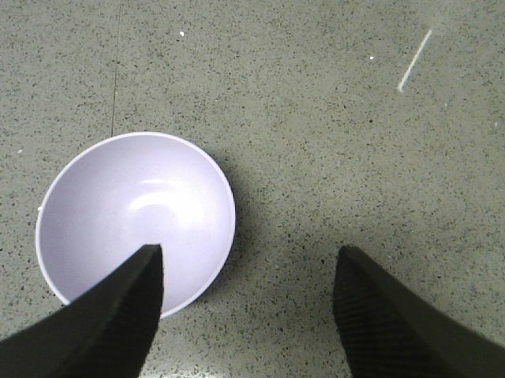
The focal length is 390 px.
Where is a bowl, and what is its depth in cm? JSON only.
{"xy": [134, 209], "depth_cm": 31.4}
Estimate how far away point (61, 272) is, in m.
0.27
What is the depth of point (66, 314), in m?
0.08
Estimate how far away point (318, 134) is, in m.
0.36
